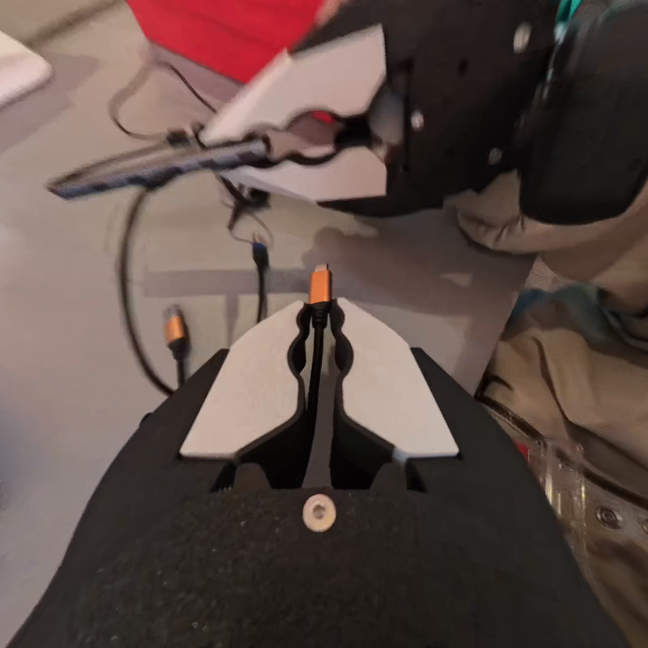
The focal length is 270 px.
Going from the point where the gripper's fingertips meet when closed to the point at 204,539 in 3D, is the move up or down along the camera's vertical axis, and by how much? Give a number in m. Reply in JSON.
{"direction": "down", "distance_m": 0.046}

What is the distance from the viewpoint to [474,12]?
0.102m

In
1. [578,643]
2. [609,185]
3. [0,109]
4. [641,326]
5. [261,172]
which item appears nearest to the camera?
[578,643]

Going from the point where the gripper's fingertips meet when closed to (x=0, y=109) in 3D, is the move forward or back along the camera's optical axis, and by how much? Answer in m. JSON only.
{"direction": "forward", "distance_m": 0.133}

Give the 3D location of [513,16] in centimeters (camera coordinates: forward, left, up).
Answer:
(10.2, -7.1, 11.5)

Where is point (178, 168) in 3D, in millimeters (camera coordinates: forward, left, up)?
(145, 77, 83)

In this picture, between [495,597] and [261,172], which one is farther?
[261,172]

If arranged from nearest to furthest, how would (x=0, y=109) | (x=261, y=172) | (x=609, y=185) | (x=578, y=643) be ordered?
(x=578, y=643) → (x=609, y=185) → (x=261, y=172) → (x=0, y=109)

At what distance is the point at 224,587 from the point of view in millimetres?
41

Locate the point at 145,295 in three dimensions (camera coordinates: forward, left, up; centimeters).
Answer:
(21.1, 13.8, 2.2)

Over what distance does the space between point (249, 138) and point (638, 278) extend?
27.9 centimetres

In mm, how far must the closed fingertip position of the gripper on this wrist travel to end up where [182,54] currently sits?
383

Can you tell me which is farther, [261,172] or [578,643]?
[261,172]

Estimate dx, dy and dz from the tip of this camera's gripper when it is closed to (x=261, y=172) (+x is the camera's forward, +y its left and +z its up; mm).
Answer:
(8, 33, 74)

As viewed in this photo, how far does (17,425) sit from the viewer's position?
0.176 metres

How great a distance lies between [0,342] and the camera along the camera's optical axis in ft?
0.636

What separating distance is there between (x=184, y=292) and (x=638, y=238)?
1.053 feet

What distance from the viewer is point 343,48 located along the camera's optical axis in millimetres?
115

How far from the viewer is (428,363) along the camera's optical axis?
0.088 meters

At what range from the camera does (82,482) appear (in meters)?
0.167

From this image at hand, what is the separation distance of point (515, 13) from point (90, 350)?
0.290m

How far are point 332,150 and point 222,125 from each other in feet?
0.203

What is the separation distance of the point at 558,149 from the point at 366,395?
76 millimetres

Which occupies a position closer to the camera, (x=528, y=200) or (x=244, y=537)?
(x=244, y=537)

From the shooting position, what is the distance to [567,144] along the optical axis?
0.063 metres

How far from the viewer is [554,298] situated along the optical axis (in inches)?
11.05

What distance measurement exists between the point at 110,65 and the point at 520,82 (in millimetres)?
423
